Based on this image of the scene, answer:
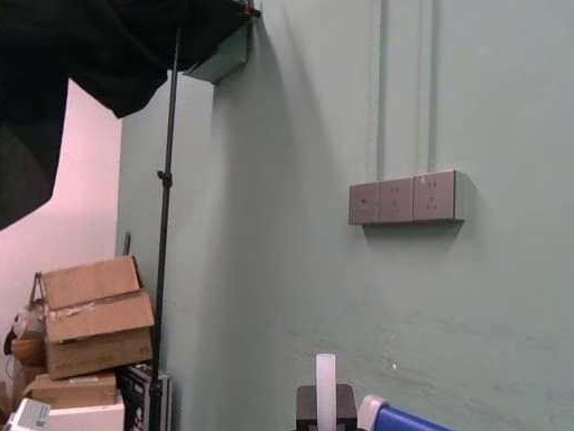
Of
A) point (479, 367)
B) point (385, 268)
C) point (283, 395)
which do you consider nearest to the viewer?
point (479, 367)

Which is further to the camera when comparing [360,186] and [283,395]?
[283,395]

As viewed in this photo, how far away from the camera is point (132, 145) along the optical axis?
239.7cm

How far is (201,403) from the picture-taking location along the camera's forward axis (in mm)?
1535

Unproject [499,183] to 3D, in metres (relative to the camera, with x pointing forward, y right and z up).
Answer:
(0.722, 0.350, 0.052)

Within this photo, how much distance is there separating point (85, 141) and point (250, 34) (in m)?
1.472

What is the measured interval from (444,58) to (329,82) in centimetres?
33.0

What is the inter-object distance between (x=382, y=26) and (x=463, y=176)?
1.321 feet

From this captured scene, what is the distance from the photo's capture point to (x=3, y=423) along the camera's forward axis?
6.504 feet

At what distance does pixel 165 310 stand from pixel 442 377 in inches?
53.03

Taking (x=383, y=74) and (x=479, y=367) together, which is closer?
(x=479, y=367)

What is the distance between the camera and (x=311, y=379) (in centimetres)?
106.5

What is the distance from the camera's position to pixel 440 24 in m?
0.845

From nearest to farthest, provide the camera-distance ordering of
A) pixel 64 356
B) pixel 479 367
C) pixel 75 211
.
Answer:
1. pixel 479 367
2. pixel 64 356
3. pixel 75 211

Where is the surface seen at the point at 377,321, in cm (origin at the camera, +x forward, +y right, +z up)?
(90.8, 18.8, -22.2)

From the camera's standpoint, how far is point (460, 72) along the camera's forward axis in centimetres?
80.1

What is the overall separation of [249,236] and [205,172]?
1.300 feet

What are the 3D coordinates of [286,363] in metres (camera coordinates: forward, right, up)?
(1.152, -0.002, -0.392)

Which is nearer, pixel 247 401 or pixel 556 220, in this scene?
pixel 556 220

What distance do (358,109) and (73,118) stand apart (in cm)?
199.7

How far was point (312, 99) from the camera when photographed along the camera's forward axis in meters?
1.148

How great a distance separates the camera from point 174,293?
5.867 ft

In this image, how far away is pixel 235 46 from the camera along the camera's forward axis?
1417 mm
